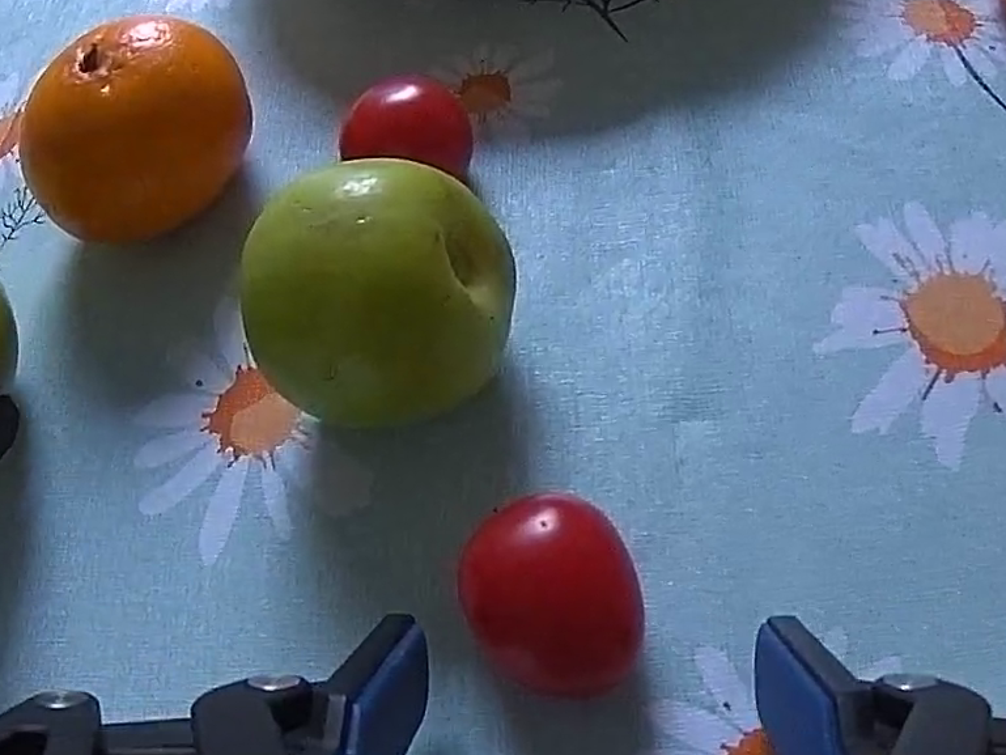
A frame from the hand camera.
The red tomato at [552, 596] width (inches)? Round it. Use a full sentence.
Edge to edge, the red tomato at [552, 596] spans 1 inch.
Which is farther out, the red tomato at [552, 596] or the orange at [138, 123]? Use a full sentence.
Seen from the camera, of the red tomato at [552, 596] and the orange at [138, 123] the further one is the orange.
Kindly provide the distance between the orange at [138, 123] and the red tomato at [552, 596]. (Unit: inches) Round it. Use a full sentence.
In the real scene, the orange at [138, 123] and the red tomato at [552, 596] are separated by 6 inches, point to point.
